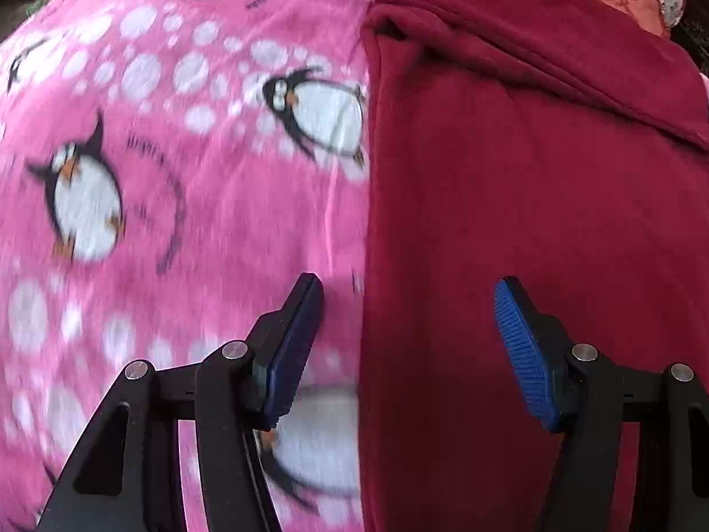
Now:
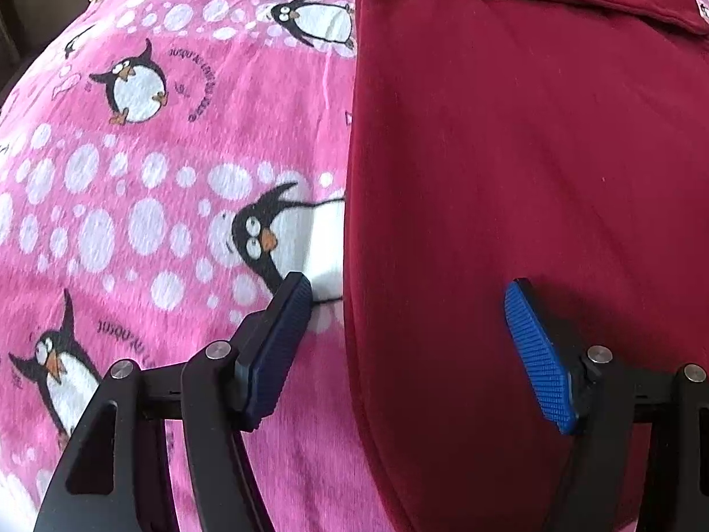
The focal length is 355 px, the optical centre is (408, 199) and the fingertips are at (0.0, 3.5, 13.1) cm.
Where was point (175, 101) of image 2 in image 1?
[136, 233]
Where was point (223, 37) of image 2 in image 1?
[198, 125]
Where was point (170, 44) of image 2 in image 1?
[128, 126]
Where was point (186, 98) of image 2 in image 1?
[150, 231]
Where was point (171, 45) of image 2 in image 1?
[129, 129]
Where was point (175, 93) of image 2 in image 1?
[135, 219]
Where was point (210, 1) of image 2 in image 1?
[185, 56]
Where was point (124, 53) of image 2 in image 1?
[69, 129]
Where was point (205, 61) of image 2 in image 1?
[173, 166]
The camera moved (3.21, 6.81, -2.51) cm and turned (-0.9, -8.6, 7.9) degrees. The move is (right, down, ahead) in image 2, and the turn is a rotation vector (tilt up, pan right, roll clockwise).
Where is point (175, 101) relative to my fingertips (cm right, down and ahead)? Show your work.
In image 1: (136, 233)
Lens distortion: too large to triangulate
Depth ≈ 13.6 cm
Right of the camera ≈ -10.9 cm
Down from the camera ≈ -4.6 cm
From the fingertips = (right, down, depth) − fingertips = (-10.9, -4.6, 13.6) − (0.0, 3.5, 13.1) = (-10.9, -8.1, 0.5) cm
Between the fingers? no
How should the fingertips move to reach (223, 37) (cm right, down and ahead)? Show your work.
In image 1: (198, 125)
Lens distortion: too large to triangulate
Depth ≈ 16.2 cm
Right of the camera ≈ -10.2 cm
Down from the camera ≈ -9.0 cm
From the fingertips = (right, down, depth) − fingertips = (-10.2, -9.0, 16.2) − (0.0, 3.5, 13.1) = (-10.2, -12.5, 3.1) cm
Between the fingers? no
